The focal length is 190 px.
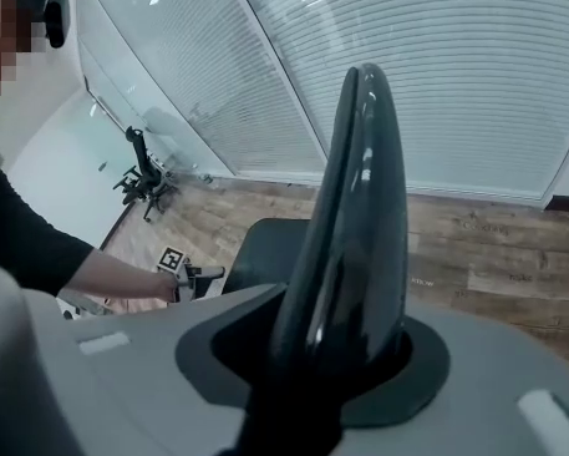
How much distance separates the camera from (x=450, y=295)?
0.555 m

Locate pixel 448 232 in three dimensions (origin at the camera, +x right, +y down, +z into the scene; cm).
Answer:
(71.6, 4.9, 65.0)

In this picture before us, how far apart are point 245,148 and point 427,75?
4.038ft

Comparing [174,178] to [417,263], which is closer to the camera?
[417,263]

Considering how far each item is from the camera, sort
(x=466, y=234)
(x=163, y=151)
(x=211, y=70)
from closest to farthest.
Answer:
1. (x=466, y=234)
2. (x=211, y=70)
3. (x=163, y=151)

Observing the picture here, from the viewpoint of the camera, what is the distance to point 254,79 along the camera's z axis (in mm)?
724

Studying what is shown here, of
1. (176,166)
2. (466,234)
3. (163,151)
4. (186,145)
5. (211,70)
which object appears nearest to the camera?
(466,234)

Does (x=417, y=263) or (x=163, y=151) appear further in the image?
(x=163, y=151)

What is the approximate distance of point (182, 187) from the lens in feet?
8.304

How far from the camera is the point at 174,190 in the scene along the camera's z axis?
8.680 ft

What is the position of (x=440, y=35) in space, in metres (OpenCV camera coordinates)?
(0.418, -0.520, 0.237)

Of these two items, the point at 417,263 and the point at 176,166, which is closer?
the point at 417,263

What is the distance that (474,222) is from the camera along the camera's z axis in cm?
58.9

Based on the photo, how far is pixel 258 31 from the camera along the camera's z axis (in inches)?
18.72

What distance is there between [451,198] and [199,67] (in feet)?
4.994

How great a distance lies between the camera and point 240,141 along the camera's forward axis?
126.7 cm

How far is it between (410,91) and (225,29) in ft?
2.650

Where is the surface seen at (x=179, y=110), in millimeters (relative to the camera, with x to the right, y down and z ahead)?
(-901, -918, 1289)

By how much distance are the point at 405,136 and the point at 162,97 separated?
1798mm

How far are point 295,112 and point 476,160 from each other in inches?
33.46

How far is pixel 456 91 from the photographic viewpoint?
1.127 ft

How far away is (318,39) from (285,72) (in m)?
0.197

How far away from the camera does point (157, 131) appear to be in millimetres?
1925
